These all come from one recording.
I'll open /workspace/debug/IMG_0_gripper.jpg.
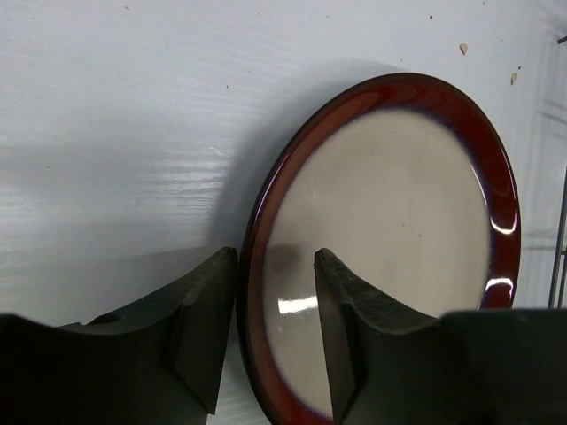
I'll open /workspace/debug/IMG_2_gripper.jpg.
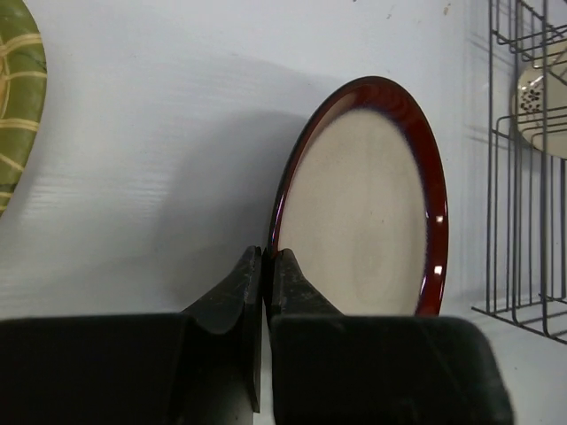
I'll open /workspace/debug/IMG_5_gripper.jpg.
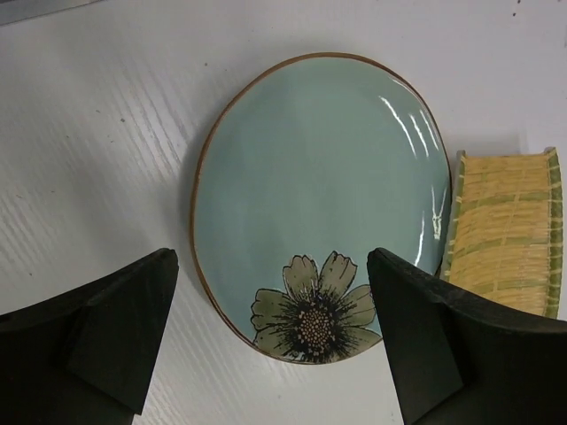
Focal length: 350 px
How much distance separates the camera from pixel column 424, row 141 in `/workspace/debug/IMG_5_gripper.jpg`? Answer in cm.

25.3

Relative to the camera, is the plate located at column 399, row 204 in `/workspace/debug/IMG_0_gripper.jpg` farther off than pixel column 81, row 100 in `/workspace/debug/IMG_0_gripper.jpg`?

yes

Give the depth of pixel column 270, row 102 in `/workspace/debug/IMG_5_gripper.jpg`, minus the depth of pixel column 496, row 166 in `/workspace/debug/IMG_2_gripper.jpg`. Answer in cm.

-19.2

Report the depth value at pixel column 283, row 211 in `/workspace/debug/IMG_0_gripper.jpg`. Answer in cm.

15.1

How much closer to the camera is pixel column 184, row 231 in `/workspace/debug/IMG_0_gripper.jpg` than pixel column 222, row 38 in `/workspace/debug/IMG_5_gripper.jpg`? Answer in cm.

5.9

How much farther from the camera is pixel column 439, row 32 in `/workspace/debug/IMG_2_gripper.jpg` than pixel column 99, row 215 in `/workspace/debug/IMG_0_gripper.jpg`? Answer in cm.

22.9

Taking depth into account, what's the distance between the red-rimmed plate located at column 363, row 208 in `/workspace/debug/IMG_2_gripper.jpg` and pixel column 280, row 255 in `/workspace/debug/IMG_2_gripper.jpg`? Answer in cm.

8.5

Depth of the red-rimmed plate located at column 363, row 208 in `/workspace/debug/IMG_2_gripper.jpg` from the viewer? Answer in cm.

20.1

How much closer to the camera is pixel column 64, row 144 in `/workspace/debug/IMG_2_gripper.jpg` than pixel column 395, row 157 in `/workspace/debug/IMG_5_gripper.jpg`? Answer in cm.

8.2

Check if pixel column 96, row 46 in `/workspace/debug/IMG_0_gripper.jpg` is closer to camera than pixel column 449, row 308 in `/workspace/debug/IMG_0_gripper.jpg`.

yes

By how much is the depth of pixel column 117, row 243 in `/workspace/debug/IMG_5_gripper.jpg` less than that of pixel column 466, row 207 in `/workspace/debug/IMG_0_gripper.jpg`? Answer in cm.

3.3

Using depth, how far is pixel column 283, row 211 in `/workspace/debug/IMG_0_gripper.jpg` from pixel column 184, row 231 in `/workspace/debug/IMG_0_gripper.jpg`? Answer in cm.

4.2

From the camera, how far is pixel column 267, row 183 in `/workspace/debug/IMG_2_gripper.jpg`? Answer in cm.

23.1

